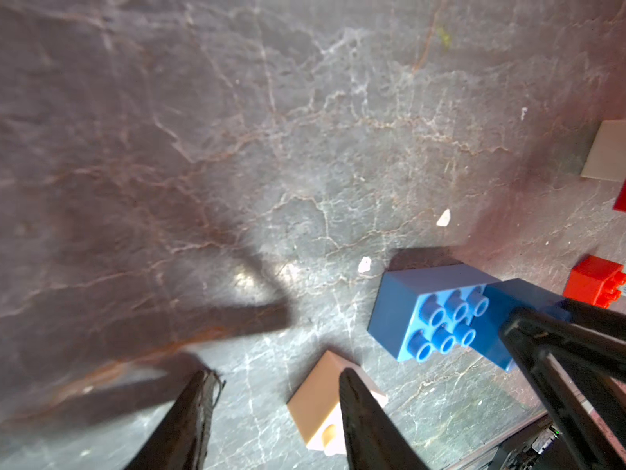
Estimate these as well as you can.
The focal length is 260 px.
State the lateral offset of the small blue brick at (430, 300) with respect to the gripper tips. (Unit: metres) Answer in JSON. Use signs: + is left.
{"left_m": -0.065}
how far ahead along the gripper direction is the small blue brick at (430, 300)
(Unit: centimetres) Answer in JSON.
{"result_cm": 2.4}
